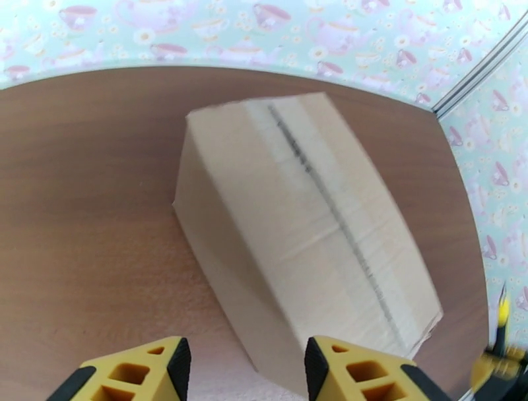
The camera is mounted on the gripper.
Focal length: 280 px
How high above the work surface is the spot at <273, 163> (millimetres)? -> 162
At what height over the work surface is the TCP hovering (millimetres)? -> 223
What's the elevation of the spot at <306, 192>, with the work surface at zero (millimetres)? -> 162
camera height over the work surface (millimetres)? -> 320
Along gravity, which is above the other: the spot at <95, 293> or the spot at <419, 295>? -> spot at <419, 295>
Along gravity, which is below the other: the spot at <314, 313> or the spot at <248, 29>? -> spot at <248, 29>
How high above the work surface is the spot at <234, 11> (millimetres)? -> 95
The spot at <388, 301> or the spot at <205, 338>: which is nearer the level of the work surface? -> spot at <205, 338>
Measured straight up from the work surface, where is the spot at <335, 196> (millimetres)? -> 163
